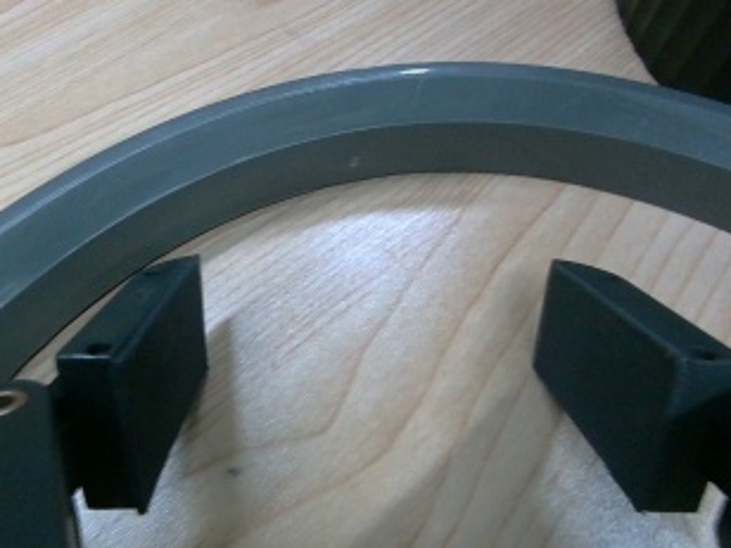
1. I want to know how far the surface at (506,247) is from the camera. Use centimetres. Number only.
12.2
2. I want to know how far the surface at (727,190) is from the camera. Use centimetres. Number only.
12.2
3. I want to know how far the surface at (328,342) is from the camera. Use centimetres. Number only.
10.7
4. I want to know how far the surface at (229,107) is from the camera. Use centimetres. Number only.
10.8
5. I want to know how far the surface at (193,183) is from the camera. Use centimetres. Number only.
10.5
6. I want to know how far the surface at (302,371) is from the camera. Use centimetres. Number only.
10.4
